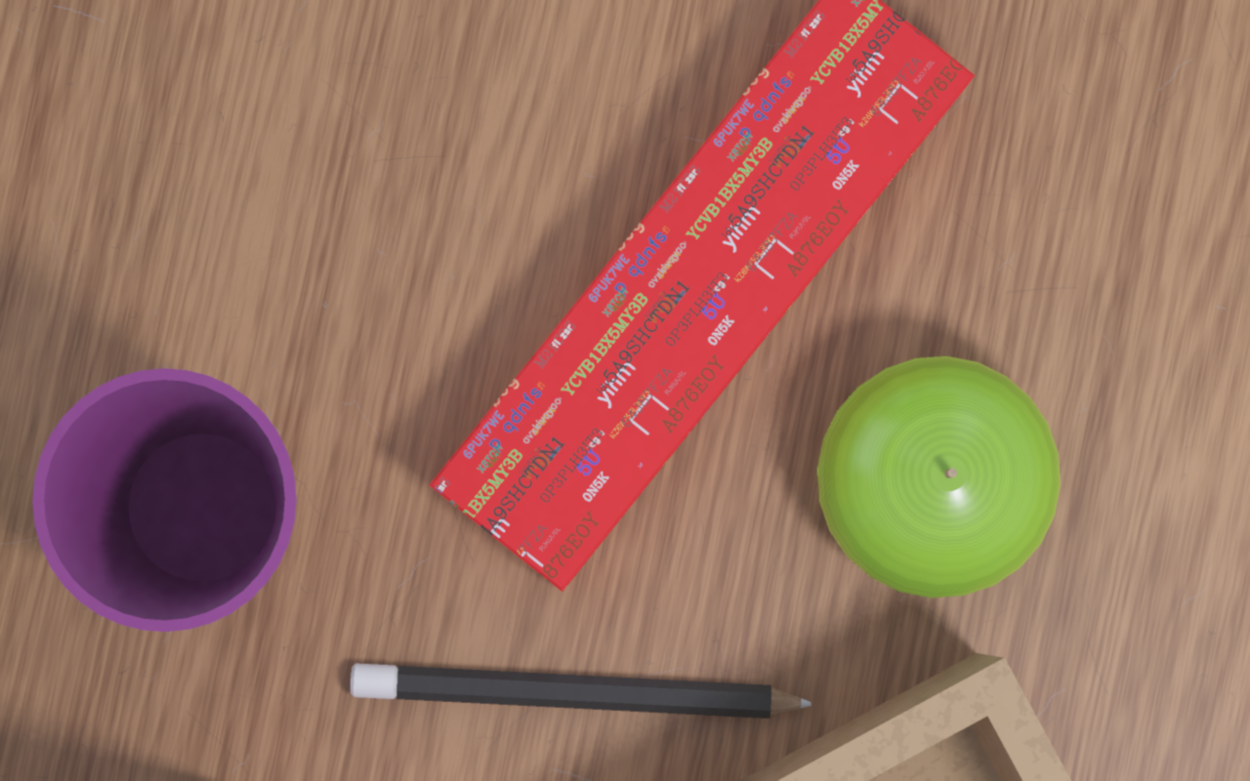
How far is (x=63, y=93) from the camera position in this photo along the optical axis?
1.093 meters

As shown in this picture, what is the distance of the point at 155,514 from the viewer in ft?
3.552

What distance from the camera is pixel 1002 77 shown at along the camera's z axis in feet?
3.594

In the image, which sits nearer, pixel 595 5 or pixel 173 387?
pixel 173 387

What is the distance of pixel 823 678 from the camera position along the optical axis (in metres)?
1.086

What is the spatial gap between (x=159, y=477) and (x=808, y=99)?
0.216 m

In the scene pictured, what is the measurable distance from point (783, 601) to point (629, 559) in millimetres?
46

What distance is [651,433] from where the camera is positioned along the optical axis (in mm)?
1054

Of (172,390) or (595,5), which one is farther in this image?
(595,5)

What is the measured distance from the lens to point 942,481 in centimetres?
102.6

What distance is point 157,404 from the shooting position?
3.364ft

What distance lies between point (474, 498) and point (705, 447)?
76 mm

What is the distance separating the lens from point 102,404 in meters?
0.995

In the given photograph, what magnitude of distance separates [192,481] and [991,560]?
0.761 feet

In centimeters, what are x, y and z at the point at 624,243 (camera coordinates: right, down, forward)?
(0.0, -4.1, 105.8)

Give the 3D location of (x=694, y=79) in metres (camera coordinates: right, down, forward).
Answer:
(0.020, -0.091, 1.095)

